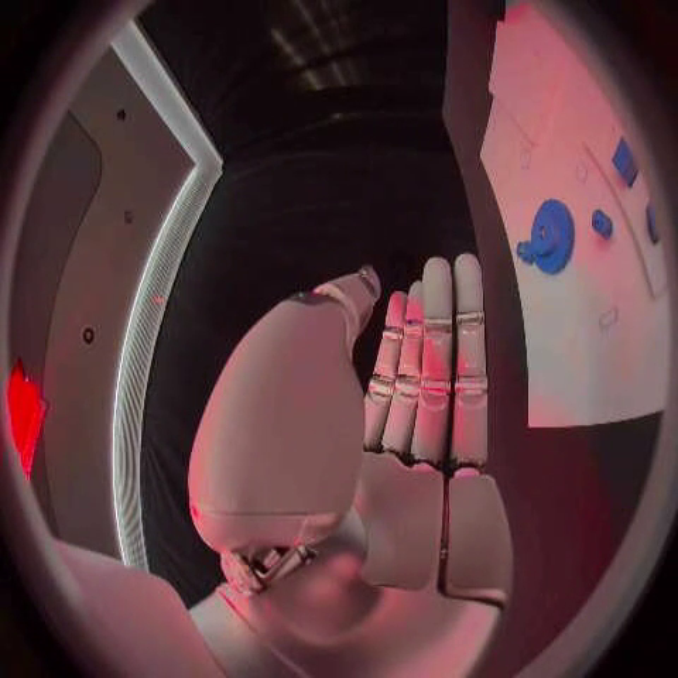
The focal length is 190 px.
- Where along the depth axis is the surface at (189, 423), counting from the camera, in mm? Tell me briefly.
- Along the camera's viewing axis, the surface at (189, 423) is 828 mm out.
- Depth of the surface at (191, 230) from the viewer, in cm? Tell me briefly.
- The surface at (191, 230) appears at a camera distance of 118.9 cm.
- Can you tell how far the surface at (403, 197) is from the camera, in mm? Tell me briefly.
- The camera sees the surface at (403, 197) at a depth of 688 mm.
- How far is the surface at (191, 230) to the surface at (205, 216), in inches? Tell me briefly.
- The straight-line distance between the surface at (191, 230) and the surface at (205, 216) is 6.9 in.
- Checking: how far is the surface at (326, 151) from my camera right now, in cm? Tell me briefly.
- In this image, the depth of the surface at (326, 151) is roughly 88.6 cm.
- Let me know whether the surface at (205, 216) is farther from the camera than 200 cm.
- No
